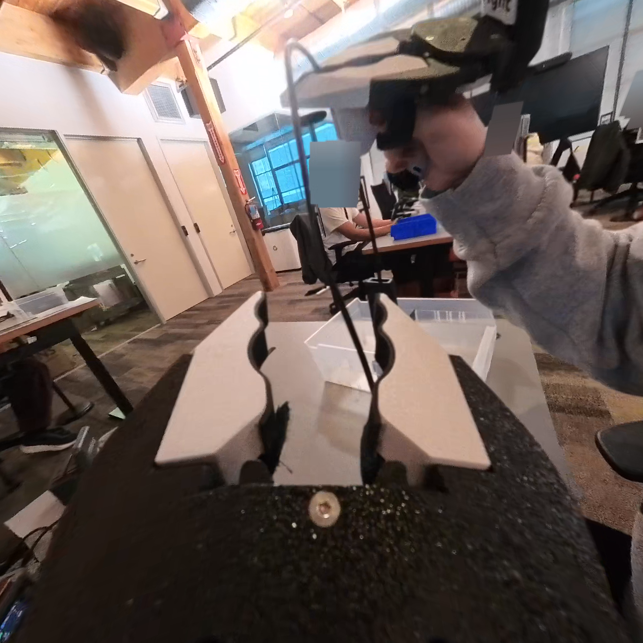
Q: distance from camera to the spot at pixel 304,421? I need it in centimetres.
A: Approx. 47.9cm
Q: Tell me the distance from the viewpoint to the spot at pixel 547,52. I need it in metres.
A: Approx. 4.141m
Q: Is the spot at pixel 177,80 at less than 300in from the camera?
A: Yes
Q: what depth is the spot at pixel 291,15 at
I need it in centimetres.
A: Approx. 388.0cm
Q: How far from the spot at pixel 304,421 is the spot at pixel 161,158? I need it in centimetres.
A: Approx. 488.7cm
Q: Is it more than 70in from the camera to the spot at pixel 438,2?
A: Yes
